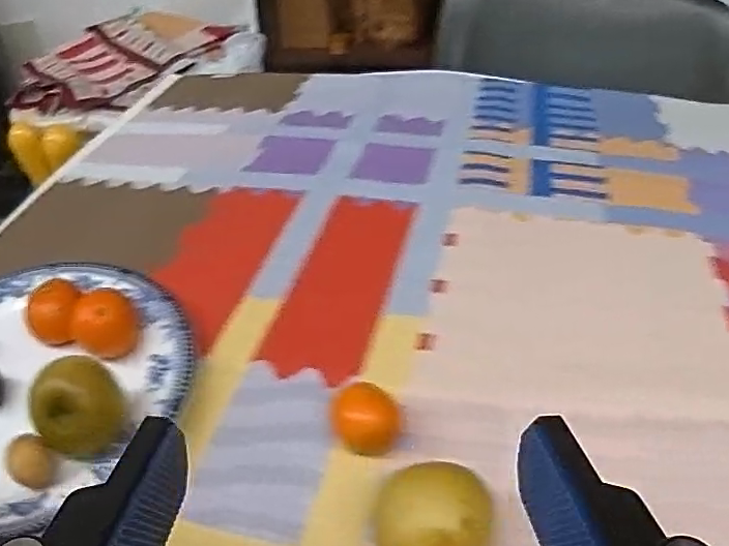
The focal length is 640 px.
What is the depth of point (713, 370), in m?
0.317
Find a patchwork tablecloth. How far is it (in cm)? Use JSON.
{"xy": [603, 351], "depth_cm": 33.8}
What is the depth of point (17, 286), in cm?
39.6
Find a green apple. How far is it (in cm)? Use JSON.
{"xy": [75, 404], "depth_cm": 27.1}
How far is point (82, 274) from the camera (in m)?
0.402
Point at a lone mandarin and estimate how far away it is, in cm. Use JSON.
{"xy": [365, 418], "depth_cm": 28.3}
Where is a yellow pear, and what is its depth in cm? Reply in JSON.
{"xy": [434, 521], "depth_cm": 21.8}
